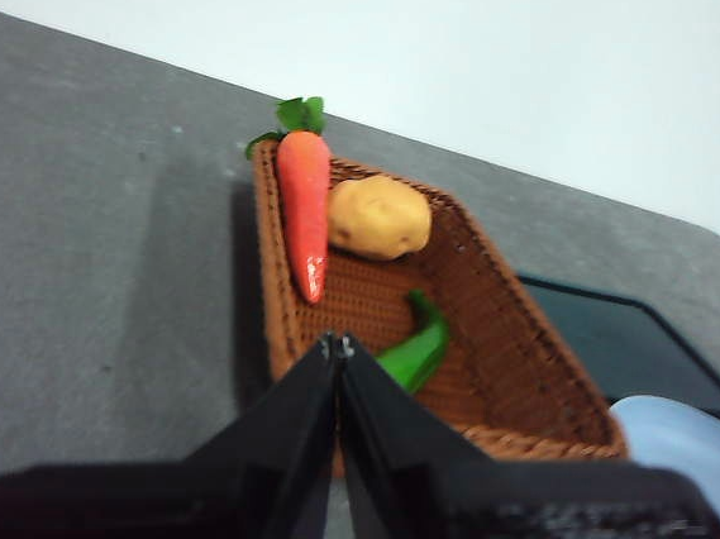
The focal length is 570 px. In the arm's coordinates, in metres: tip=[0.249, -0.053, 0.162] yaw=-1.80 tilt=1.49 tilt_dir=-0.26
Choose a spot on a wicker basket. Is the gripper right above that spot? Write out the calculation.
Wicker basket: at (511, 387)
Spot straight below the gripper: below the picture
Offset right in the picture ~ 0.159 m
Offset up in the picture ~ 0.174 m
Picture right, in the arm's axes = (cos(yaw), sin(yaw)) = (cos(-1.80), sin(-1.80)) = (-0.227, -0.974)
Picture up, in the arm's axes = (-sin(yaw), cos(yaw)) = (0.974, -0.227)
Move = offset right * picture right + offset up * picture up = 0.159 * (-0.227, -0.974) + 0.174 * (0.974, -0.227) = (0.133, -0.194) m
Target = tip + move = (0.249, -0.053) + (0.133, -0.194) = (0.382, -0.247) m
Length of the move = sqrt(0.133**2 + (-0.194)**2) = 0.235 m
Lined up (within 0.02 m)? 0.235 >= 0.02, so no
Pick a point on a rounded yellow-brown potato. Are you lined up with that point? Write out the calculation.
Rounded yellow-brown potato: at (380, 219)
Spot straight below the gripper: below the picture
Offset right in the picture ~ 0.062 m
Offset up in the picture ~ 0.278 m
Picture right, in the arm's axes = (cos(yaw), sin(yaw)) = (cos(-1.80), sin(-1.80)) = (-0.227, -0.974)
Picture up, in the arm's axes = (-sin(yaw), cos(yaw)) = (0.974, -0.227)
Move = offset right * picture right + offset up * picture up = 0.062 * (-0.227, -0.974) + 0.278 * (0.974, -0.227) = (0.257, -0.123) m
Target = tip + move = (0.249, -0.053) + (0.257, -0.123) = (0.506, -0.176) m
Length of the move = sqrt(0.257**2 + (-0.123)**2) = 0.285 m
Lined up (within 0.02 m)? 0.285 >= 0.02, so no
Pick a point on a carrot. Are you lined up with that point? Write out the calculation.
Carrot: at (304, 153)
Spot straight below the gripper: below the picture
Offset right in the picture ~ -0.006 m
Offset up in the picture ~ 0.297 m
Picture right, in the arm's axes = (cos(yaw), sin(yaw)) = (cos(-1.80), sin(-1.80)) = (-0.227, -0.974)
Picture up, in the arm's axes = (-sin(yaw), cos(yaw)) = (0.974, -0.227)
Move = offset right * picture right + offset up * picture up = -0.006 * (-0.227, -0.974) + 0.297 * (0.974, -0.227) = (0.291, -0.062) m
Target = tip + move = (0.249, -0.053) + (0.291, -0.062) = (0.540, -0.115) m
Length of the move = sqrt(0.291**2 + (-0.062)**2) = 0.298 m
Lined up (within 0.02 m)? 0.298 >= 0.02, so no
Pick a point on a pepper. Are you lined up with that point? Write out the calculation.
Pepper: at (413, 361)
Spot straight below the gripper: below the picture
Offset right in the picture ~ 0.084 m
Offset up in the picture ~ 0.152 m
Picture right, in the arm's axes = (cos(yaw), sin(yaw)) = (cos(-1.80), sin(-1.80)) = (-0.227, -0.974)
Picture up, in the arm's axes = (-sin(yaw), cos(yaw)) = (0.974, -0.227)
Move = offset right * picture right + offset up * picture up = 0.084 * (-0.227, -0.974) + 0.152 * (0.974, -0.227) = (0.129, -0.116) m
Target = tip + move = (0.249, -0.053) + (0.129, -0.116) = (0.378, -0.169) m
Length of the move = sqrt(0.129**2 + (-0.116)**2) = 0.173 m
Lined up (within 0.02 m)? 0.173 >= 0.02, so no
